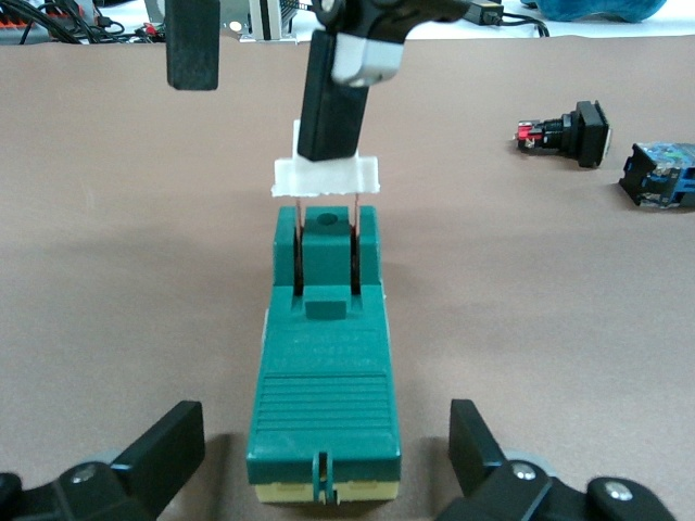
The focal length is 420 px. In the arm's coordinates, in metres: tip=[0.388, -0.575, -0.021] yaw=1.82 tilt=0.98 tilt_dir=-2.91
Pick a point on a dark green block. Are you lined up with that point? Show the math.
Dark green block: at (324, 370)
Going straight down, the gripper lands at: (324, 424)
Error right in the picture: about 0.002 m
Error up in the picture: about -0.006 m (as if seen from straight overhead; perspective puts the point's pixel above the landing spot)
Picture right, in the arm's axes = (cos(yaw), sin(yaw)) = (cos(1.82), sin(1.82)) = (-0.247, 0.969)
Picture up, in the arm's axes = (-sin(yaw), cos(yaw)) = (-0.969, -0.247)
Move = error right * picture right + error up * picture up = 0.002 * (-0.247, 0.969) + (-0.006) * (-0.969, -0.247) = (0.005, 0.003) m
Goal = tip + move = (0.388, -0.575) + (0.005, 0.003) = (0.393, -0.572) m
Length of the move = sqrt(0.005^2 + 0.003^2) = 0.006 m
Lined up (within 0.02 m)? 0.006 < 0.02, so yes
